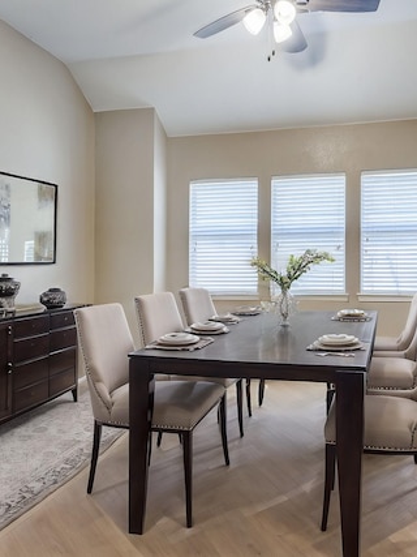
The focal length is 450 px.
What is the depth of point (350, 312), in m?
3.50
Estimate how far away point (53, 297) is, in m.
3.82
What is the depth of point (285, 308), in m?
3.17
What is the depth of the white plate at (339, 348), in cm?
226.2
